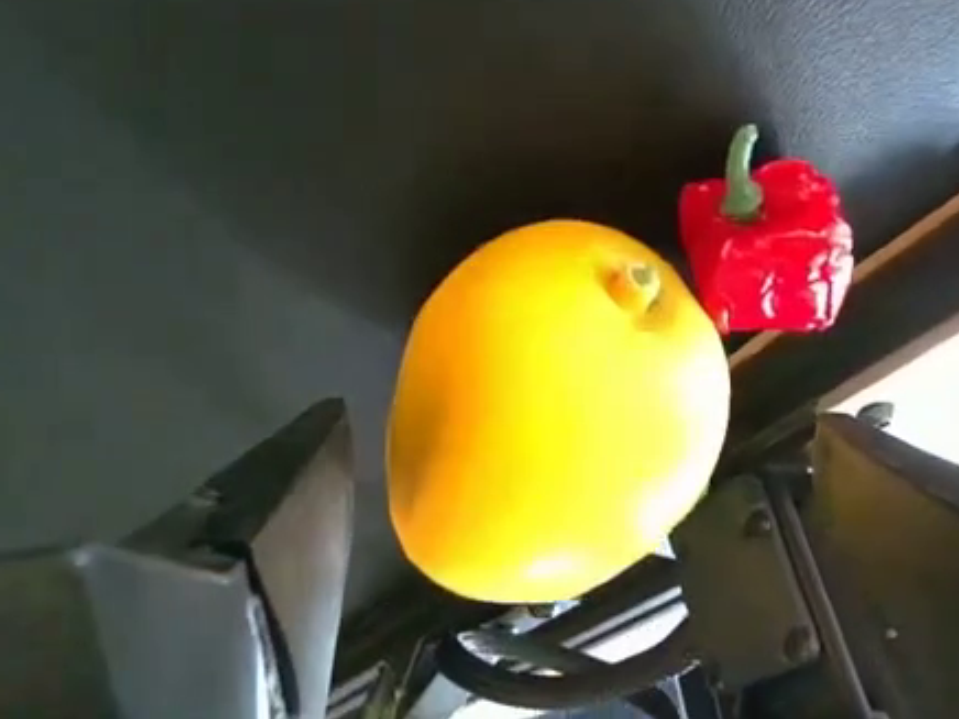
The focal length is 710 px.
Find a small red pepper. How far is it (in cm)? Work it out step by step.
Pixel: (768, 245)
Endpoints: (736, 132), (794, 330)
Apparent span = sqrt((794 - 736)^2 + (330 - 132)^2) = 206 px
True span: about 3.3 cm
Depth = focal length * true span / apparent span = 710 * 3.3 / 206 = 11.4 cm
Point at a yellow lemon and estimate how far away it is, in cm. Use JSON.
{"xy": [559, 403], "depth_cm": 10.0}
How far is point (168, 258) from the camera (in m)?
0.120
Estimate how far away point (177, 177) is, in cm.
10.9
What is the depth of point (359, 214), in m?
0.118
